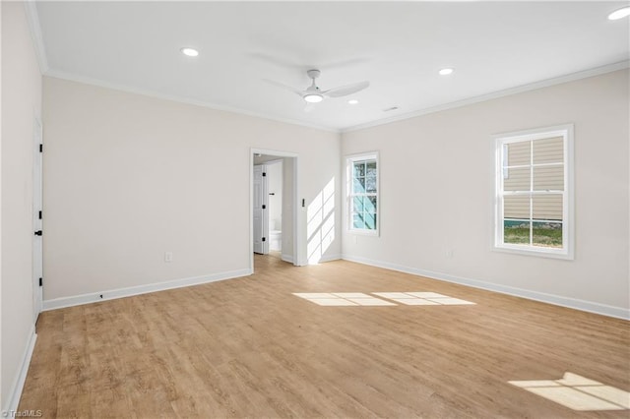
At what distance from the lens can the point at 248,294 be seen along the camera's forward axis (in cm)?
439

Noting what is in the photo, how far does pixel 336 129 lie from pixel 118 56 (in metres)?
4.26

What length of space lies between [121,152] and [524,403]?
16.0ft

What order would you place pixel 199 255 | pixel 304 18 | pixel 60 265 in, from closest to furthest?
pixel 304 18 → pixel 60 265 → pixel 199 255

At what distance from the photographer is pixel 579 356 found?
104 inches

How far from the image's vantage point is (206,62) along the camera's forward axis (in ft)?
11.6

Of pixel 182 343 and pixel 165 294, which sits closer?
pixel 182 343

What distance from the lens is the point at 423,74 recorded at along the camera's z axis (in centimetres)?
388

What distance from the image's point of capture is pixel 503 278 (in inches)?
177

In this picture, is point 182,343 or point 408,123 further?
point 408,123

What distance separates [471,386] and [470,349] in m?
0.61

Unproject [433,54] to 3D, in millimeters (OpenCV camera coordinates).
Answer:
(1241, -1622, 3361)

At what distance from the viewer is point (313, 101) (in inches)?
154

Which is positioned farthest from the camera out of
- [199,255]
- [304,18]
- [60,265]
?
[199,255]

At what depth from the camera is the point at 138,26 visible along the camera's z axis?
280cm

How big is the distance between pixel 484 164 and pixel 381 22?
2.87 m

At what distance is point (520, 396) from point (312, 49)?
132 inches

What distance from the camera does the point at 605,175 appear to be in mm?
3648

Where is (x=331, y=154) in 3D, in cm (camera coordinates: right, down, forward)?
(34, -115, 677)

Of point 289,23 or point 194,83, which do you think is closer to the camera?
point 289,23

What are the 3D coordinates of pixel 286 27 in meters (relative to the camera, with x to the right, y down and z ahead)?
(-0.25, -1.61, 2.83)

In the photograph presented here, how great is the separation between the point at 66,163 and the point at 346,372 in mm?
3935

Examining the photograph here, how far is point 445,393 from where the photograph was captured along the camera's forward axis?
6.98ft
